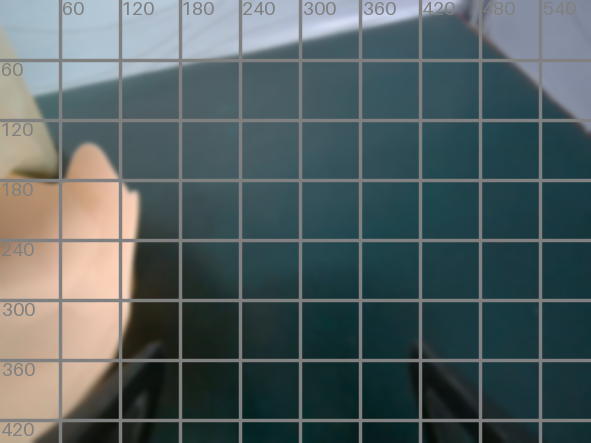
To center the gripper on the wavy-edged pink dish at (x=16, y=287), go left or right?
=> left
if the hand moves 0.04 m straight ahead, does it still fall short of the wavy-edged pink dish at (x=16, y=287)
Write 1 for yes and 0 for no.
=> 1
